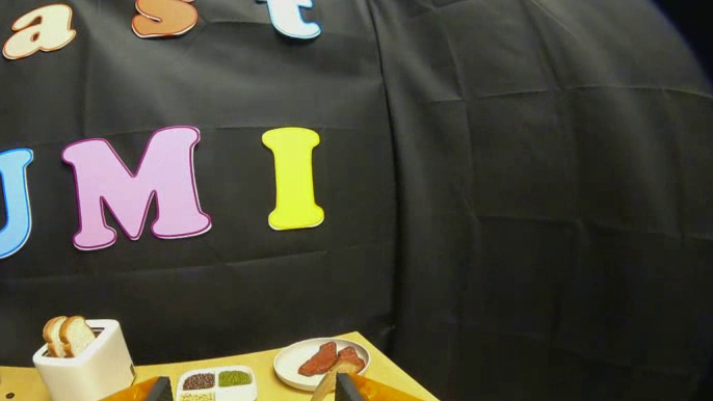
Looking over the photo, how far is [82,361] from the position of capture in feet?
1.107

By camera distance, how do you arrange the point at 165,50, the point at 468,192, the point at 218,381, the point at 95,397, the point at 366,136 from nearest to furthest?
the point at 95,397 < the point at 218,381 < the point at 165,50 < the point at 468,192 < the point at 366,136

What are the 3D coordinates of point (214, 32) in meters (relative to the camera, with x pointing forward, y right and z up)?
(0.833, -0.378, 0.601)

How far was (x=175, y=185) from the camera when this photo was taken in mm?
734

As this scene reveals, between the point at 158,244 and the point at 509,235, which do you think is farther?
the point at 509,235

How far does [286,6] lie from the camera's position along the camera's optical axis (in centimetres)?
101.9

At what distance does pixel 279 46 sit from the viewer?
964 millimetres

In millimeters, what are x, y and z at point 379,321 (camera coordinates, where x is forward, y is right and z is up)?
(1103, 103, -471)

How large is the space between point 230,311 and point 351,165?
2.034 feet

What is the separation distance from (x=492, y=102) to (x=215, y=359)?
3.678 ft

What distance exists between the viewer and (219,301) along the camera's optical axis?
0.782 meters

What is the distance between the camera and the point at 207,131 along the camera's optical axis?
2.611 feet

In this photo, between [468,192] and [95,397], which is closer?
[95,397]

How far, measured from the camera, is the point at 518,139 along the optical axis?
0.885 meters

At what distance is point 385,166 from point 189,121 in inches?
25.74

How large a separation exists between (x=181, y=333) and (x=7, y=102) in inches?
34.70

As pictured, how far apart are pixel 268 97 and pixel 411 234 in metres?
0.668

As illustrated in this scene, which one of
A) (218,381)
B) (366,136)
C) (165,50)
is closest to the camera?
(218,381)

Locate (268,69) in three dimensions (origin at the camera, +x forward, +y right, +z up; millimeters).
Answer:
(930, -239, 466)

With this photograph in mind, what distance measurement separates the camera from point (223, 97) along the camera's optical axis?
83.4cm

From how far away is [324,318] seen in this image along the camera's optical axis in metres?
0.969

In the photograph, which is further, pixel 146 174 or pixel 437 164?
pixel 437 164

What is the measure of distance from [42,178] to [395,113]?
114.2 cm
